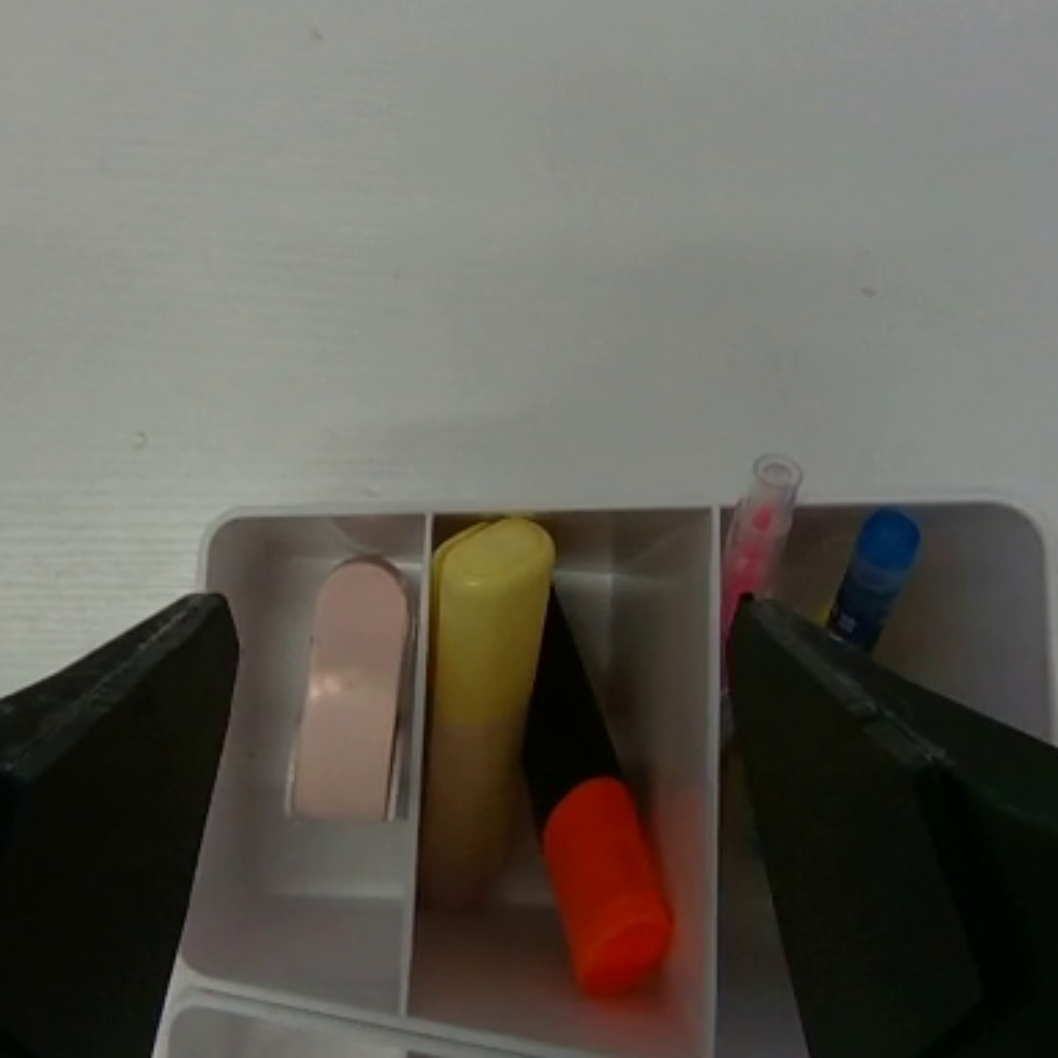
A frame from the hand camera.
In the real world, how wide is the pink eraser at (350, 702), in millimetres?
Around 21 millimetres
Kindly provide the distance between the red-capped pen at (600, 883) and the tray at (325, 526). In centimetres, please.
Around 9.0 centimetres
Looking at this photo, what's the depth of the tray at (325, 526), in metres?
Around 0.230 metres
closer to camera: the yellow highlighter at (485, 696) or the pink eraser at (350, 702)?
The yellow highlighter
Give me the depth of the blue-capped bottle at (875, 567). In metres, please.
Around 0.183 metres
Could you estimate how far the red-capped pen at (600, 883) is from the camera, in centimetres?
Around 20.5 centimetres
